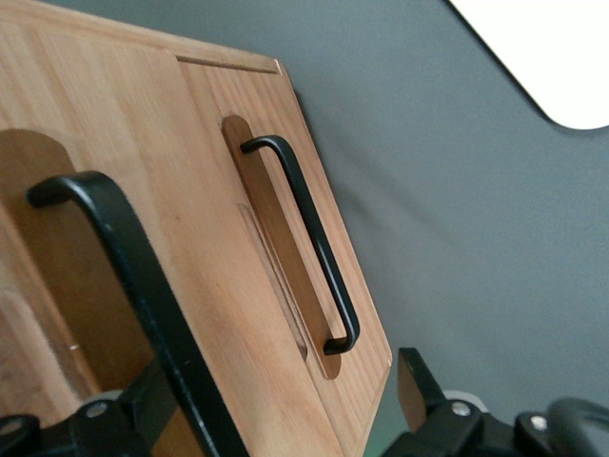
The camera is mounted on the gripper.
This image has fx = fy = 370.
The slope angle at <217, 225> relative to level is 86°.
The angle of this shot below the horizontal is 60°.
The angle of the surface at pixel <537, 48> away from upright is 86°.
